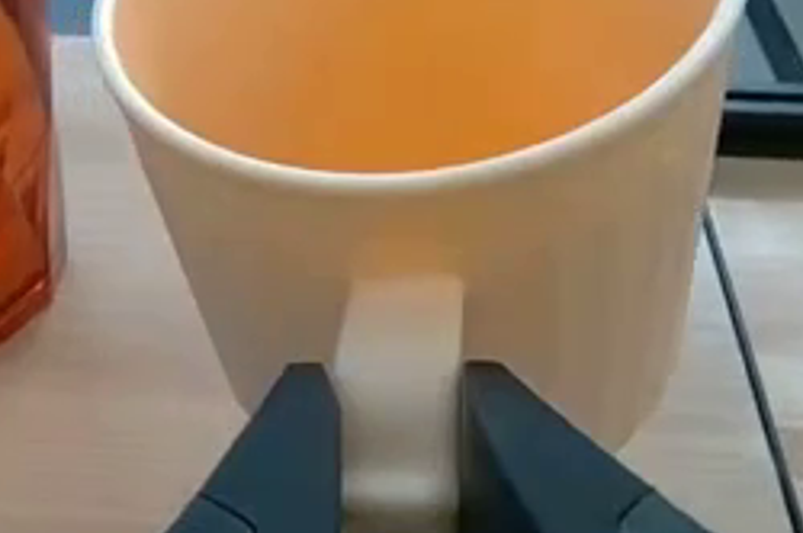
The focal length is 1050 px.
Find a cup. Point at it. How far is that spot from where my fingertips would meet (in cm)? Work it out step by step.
Where the fingertips would meet: at (403, 415), depth ≈ 10.9 cm
Cup: at (422, 4), depth ≈ 17.7 cm
Forward = object depth - fingertip depth = 17.7 - 10.9 = 6.8 cm
Right of the fingertips ≈ 1.0 cm
Down from the fingertips ≈ -5.8 cm
Straight-line distance = sqrt(forward^2 + right^2 + down^2) = sqrt(6.8^2 + 1.0^2 + (-5.8)^2) = 9.0 cm
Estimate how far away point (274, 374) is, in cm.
14.2
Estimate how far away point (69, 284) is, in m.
0.27
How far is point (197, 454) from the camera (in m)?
0.23
